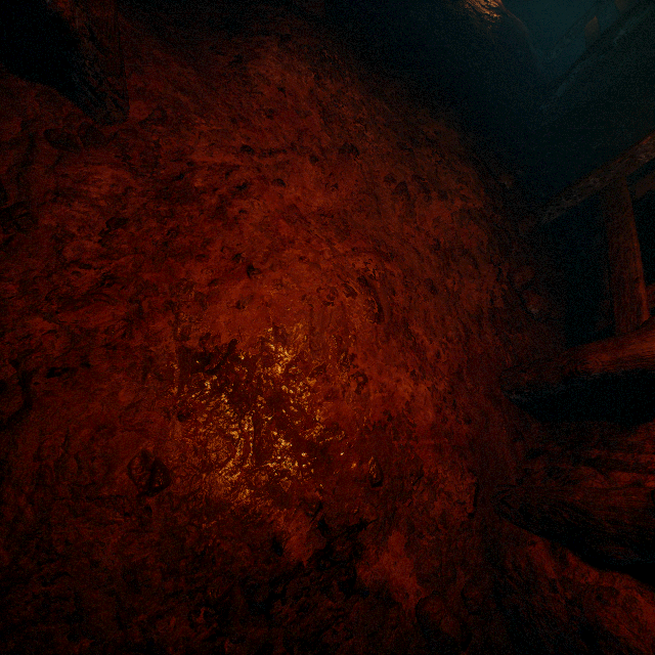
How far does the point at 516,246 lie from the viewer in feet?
13.2

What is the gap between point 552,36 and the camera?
8.97 m

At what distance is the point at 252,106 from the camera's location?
10.2 feet

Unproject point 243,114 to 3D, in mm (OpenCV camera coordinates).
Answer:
(-783, -1978, 3035)

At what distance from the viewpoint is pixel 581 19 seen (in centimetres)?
691

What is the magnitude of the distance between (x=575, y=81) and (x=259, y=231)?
6899 millimetres

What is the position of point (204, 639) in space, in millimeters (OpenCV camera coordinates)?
(-594, 1502, 1578)

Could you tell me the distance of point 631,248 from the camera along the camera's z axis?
2.99 meters

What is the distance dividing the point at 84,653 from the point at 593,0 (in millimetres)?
14441

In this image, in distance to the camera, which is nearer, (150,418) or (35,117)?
(150,418)

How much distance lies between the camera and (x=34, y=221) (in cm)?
200

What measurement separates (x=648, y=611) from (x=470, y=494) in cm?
97

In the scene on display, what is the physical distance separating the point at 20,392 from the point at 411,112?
4.77 metres

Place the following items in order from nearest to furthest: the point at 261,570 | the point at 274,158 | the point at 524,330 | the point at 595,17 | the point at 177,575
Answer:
the point at 177,575 < the point at 261,570 < the point at 274,158 < the point at 524,330 < the point at 595,17

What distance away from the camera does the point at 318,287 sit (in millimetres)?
2436

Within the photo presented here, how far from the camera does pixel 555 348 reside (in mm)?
3645

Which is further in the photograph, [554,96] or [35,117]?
[554,96]

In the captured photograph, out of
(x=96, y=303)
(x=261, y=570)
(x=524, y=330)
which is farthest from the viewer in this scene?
(x=524, y=330)

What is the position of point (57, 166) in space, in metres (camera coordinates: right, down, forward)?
(-1.78, -1.06, 2.16)

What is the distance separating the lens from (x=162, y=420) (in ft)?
5.99

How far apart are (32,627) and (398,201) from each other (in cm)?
396

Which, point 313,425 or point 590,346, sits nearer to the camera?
point 313,425

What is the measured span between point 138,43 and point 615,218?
15.3 ft
